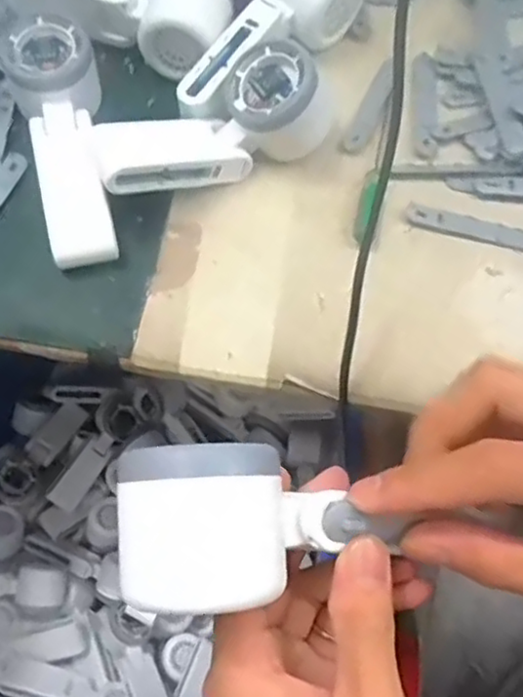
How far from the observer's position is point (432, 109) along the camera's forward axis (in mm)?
480

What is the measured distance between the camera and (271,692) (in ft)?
0.74

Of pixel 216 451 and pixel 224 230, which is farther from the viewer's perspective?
pixel 224 230

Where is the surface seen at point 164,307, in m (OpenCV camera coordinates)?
(-0.060, -0.025, 0.409)

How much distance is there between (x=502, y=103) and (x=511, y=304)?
0.15m

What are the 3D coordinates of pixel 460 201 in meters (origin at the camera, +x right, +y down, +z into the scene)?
(0.129, -0.096, 0.445)

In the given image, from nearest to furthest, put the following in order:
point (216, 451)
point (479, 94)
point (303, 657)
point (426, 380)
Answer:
point (216, 451) → point (303, 657) → point (426, 380) → point (479, 94)

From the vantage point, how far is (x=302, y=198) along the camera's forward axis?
443mm

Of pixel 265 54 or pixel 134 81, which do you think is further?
pixel 134 81

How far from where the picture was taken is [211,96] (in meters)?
0.43

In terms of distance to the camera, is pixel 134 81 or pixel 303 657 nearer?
pixel 303 657

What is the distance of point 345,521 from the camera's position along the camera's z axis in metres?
0.24

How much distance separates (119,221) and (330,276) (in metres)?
0.14

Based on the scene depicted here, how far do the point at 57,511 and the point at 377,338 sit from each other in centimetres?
58.3

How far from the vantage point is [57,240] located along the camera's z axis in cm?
40.3

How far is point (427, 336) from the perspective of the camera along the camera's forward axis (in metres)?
0.41

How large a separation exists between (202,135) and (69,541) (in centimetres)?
60.9

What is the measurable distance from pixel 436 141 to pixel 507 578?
12.56 inches

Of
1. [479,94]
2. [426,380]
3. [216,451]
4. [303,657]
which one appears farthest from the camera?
[479,94]

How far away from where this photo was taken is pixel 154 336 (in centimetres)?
39.9

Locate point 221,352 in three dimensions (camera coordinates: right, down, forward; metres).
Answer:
(-0.024, 0.002, 0.399)

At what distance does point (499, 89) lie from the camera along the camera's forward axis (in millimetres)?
479

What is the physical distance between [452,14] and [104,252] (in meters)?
0.32
